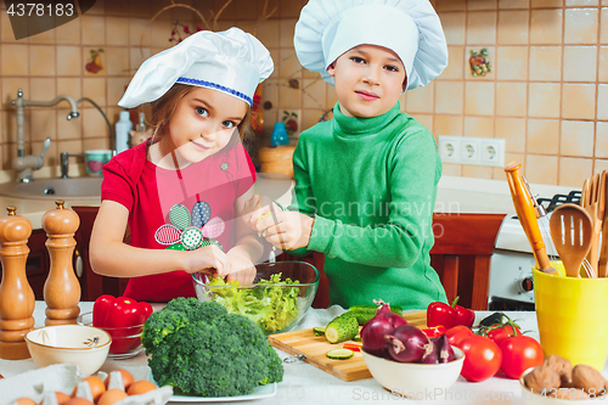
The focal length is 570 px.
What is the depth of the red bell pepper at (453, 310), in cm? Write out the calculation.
Endpoints: (426, 315), (474, 312)
Physical size ≈ 7.3 cm
Size in the image = √((474 − 426)² + (315 − 312)²) = 48 px
Depth = focal length × physical size ÷ size in the image = 570 × 7.3 ÷ 48 = 86.7 cm
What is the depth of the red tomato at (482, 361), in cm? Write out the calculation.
Endpoints: (477, 335), (477, 382)
Physical size ≈ 5.7 cm
Size in the image = 382 − 335 = 47 px
Depth = focal length × physical size ÷ size in the image = 570 × 5.7 ÷ 47 = 69.1 cm
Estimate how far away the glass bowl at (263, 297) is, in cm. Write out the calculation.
Endpoints: (196, 296), (320, 277)
Physical size ≈ 18.6 cm
Size in the image = √((320 − 196)² + (296 − 277)²) = 125 px
Depth = focal length × physical size ÷ size in the image = 570 × 18.6 ÷ 125 = 84.8 cm
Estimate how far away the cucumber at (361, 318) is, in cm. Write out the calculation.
Endpoints: (347, 312), (375, 312)
Physical size ≈ 4.2 cm
Size in the image = 375 − 347 = 28 px
Depth = focal length × physical size ÷ size in the image = 570 × 4.2 ÷ 28 = 85.5 cm
